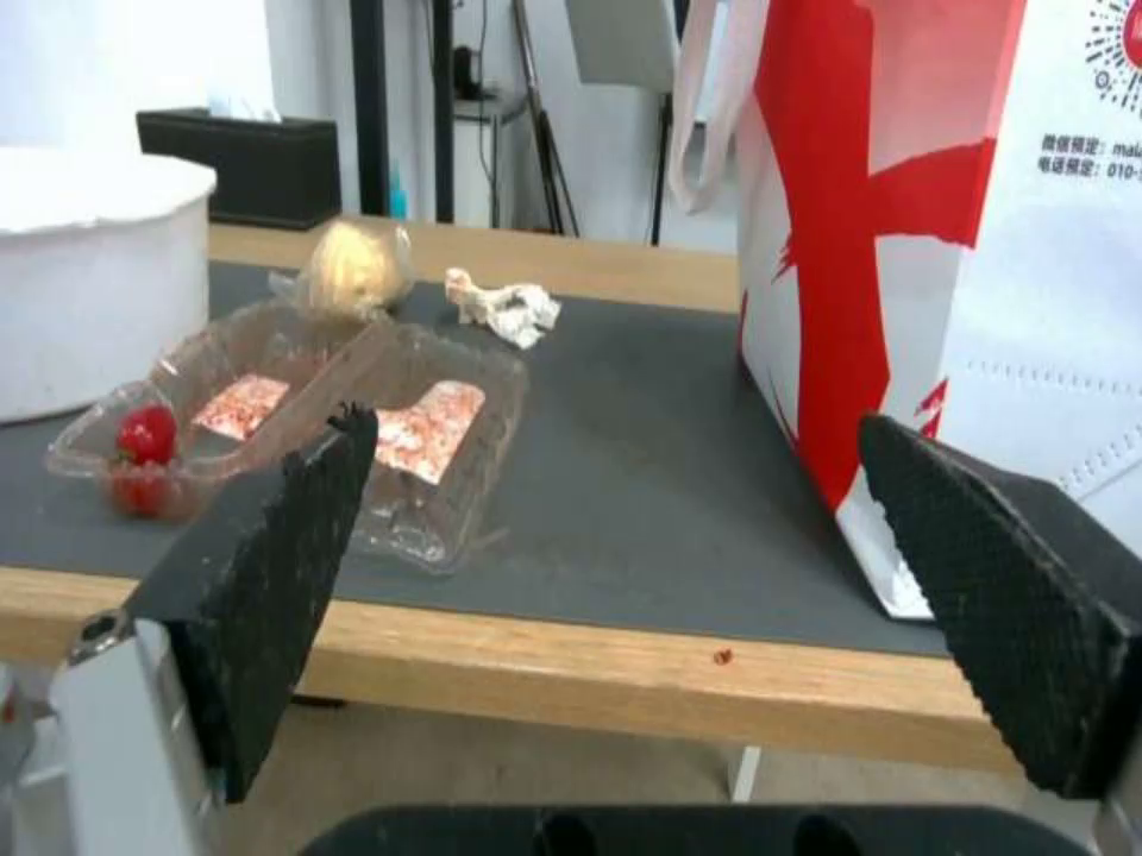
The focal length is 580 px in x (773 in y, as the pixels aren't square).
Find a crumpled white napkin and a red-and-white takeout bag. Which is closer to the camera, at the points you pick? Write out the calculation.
Crumpled white napkin: pixel (502, 308), depth ≈ 52.9 cm
Red-and-white takeout bag: pixel (952, 239), depth ≈ 24.1 cm
Compare the depths: 24.1 < 52.9
Closer: red-and-white takeout bag
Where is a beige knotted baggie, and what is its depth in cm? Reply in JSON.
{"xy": [349, 270], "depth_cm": 48.6}
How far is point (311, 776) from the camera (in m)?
1.075
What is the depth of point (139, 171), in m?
0.476
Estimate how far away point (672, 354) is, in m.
0.513
